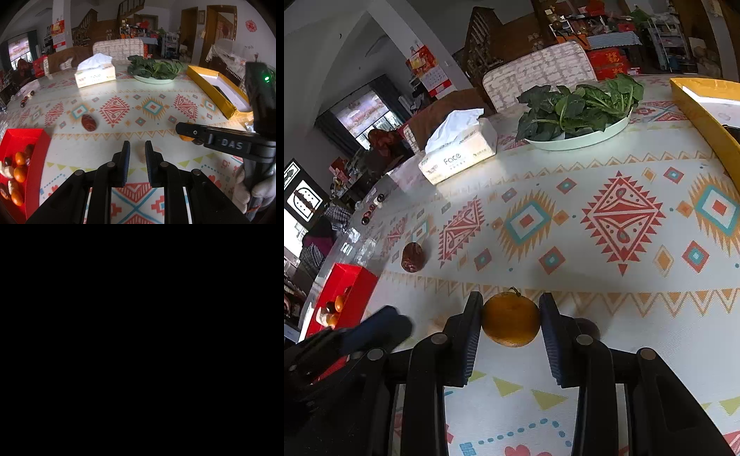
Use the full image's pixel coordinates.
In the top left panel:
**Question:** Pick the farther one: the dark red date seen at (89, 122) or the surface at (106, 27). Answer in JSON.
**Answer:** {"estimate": "surface at (106, 27)"}

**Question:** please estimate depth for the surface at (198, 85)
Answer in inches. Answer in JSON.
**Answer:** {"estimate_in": 13.9}

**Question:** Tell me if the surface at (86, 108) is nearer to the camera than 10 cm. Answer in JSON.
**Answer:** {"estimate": false}

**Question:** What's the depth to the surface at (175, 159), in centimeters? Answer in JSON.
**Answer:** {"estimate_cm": 15.9}

